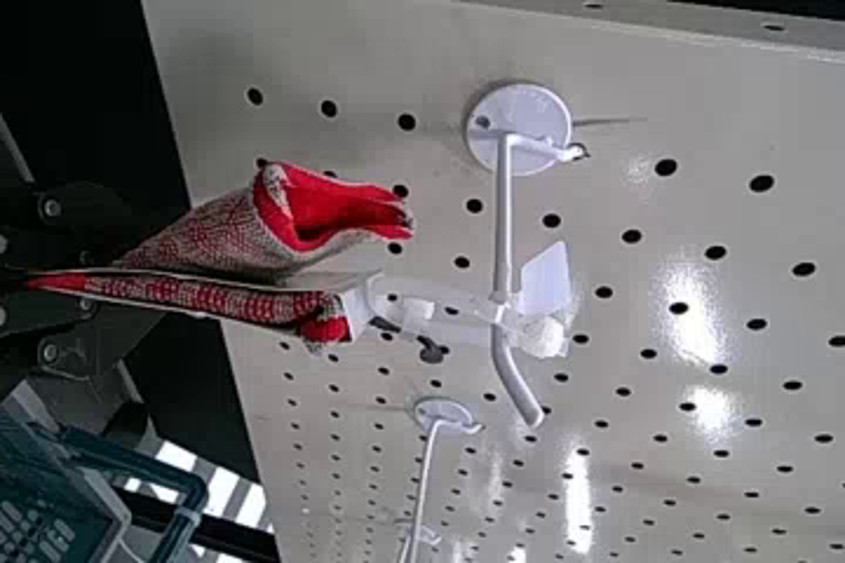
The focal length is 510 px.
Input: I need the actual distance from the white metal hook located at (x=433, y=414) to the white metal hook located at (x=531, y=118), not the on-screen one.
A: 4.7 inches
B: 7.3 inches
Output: B
